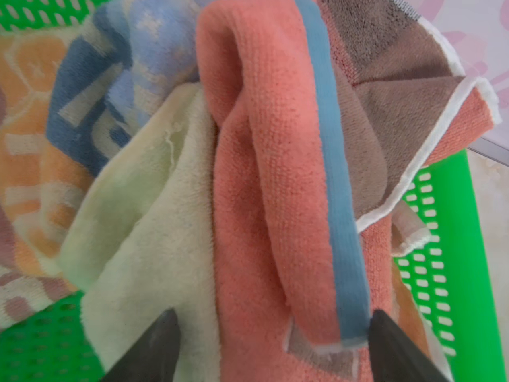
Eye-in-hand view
If the pale yellow-green towel at pixel [146, 223] moves to the left, does it get farther from the gripper?
[A] Yes [B] No
A
I need the pale yellow-green towel at pixel [146, 223] at the coral towel at pixel [262, 180]. Do I move it left or right in the picture?
[A] right [B] left
A
